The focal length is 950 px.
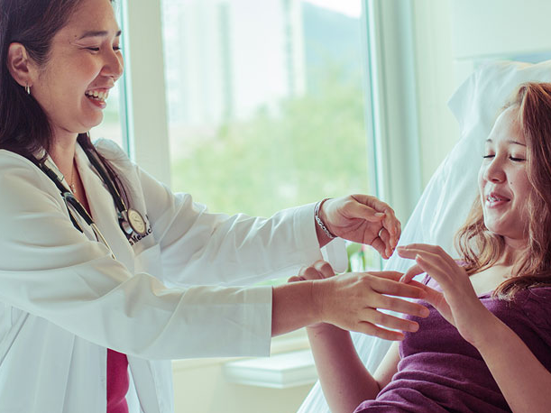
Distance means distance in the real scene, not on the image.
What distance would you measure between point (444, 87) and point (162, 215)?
1.22 metres

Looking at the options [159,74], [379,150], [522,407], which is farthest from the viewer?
[379,150]

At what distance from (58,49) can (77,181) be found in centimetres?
26

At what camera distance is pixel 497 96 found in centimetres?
189

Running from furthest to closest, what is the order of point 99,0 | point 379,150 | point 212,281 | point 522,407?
1. point 379,150
2. point 212,281
3. point 99,0
4. point 522,407

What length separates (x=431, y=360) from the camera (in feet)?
5.10

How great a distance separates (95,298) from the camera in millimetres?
1380

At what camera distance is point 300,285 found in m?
1.41

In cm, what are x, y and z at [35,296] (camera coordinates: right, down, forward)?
(-35, 13, 140)

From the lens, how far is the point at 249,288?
1412mm

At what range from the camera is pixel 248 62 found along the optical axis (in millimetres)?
2749

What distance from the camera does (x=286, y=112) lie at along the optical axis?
2.82 metres

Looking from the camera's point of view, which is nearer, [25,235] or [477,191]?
[25,235]

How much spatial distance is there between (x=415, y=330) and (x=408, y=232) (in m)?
0.75

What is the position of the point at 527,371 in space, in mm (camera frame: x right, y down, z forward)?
(356, 233, 1344)

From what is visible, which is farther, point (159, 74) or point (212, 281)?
point (159, 74)

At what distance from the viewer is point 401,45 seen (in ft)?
9.81

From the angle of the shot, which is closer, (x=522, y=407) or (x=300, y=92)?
(x=522, y=407)

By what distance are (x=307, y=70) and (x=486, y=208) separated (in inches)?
50.8

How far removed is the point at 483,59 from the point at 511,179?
112 cm

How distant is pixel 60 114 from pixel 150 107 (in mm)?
896

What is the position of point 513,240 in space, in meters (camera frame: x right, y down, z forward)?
(0.42, 0.06, 1.67)

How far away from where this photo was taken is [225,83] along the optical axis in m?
2.70
